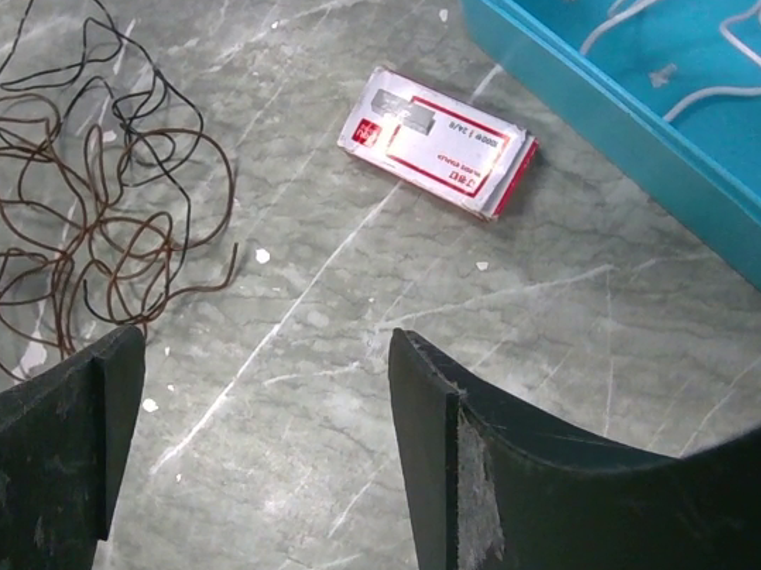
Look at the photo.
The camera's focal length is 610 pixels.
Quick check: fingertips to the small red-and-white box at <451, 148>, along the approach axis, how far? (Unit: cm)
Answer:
roughly 10.8 cm
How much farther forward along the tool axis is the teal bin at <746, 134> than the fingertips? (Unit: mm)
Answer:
roughly 92 mm
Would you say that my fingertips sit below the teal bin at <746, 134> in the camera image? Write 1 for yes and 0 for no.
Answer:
1
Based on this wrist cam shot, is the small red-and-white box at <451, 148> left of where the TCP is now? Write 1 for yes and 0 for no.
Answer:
0
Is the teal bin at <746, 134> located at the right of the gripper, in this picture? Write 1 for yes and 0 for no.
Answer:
1
